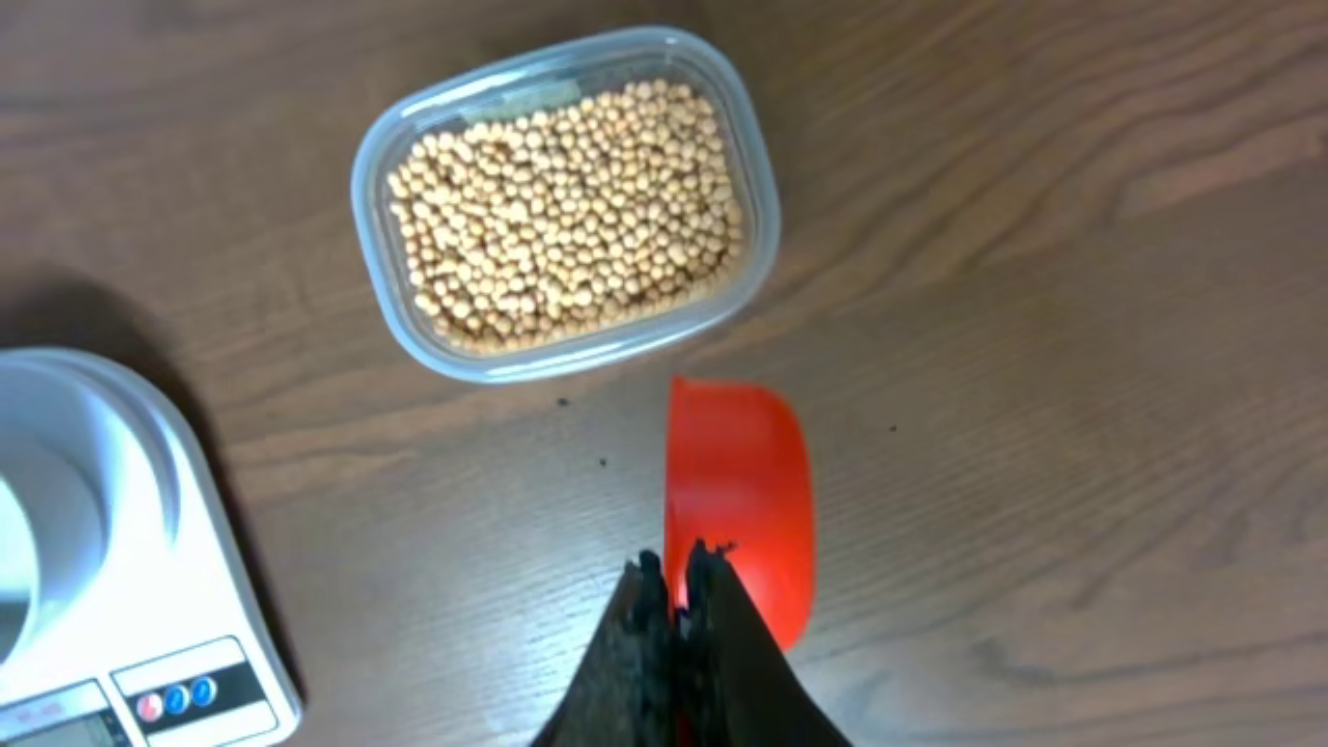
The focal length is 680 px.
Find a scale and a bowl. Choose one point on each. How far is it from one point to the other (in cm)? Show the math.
Scale: pixel (140, 667), depth ≈ 32.6 cm
Bowl: pixel (584, 69), depth ≈ 26.0 cm
Offset in the image plane ≈ 34.5 cm
Depth offset = 32.6 − 26.0 = 6.6 cm
Straight-line distance = √(offset in the image plane² + depth offset²) = √(34.5² + 6.6²) = 35.1 cm
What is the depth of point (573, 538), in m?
0.338
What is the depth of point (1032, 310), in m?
0.326
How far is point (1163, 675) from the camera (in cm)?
33.5
